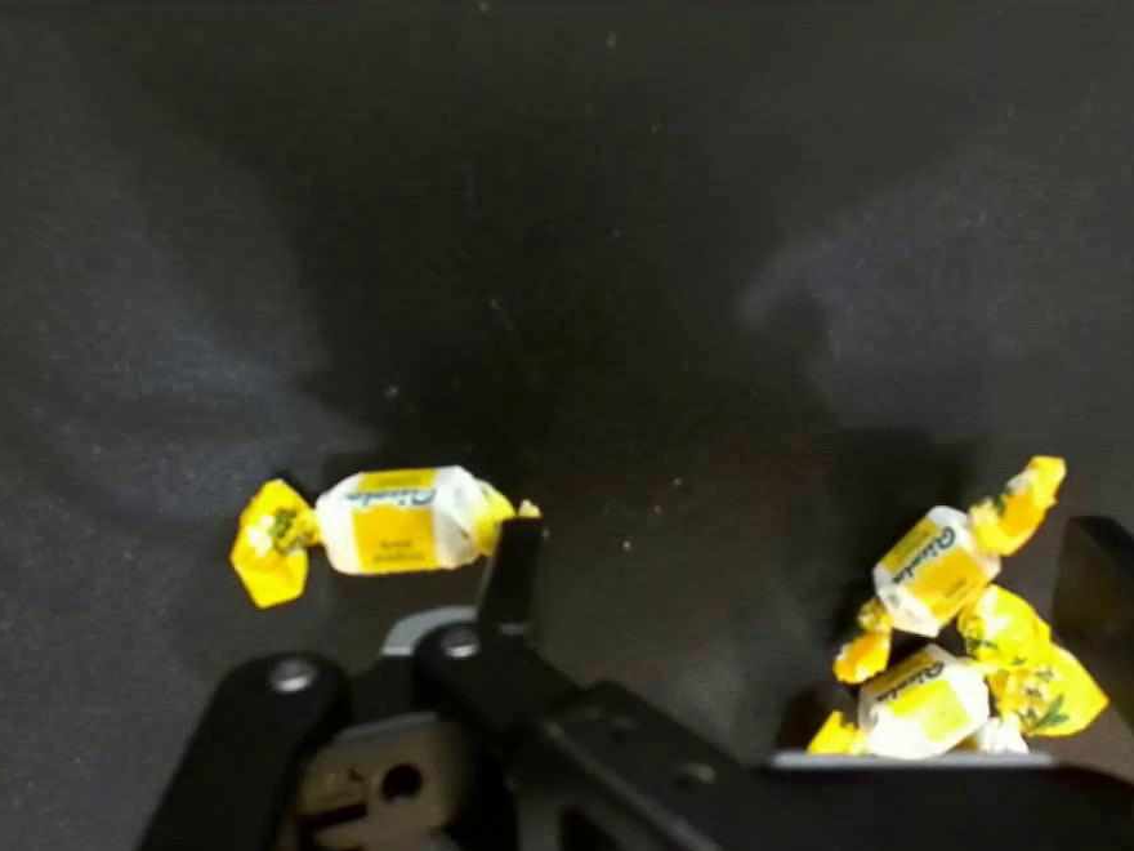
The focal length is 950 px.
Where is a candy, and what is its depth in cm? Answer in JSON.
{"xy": [400, 520], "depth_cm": 15.3}
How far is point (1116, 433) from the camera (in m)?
0.19
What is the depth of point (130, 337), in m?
0.15
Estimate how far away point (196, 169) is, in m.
0.15
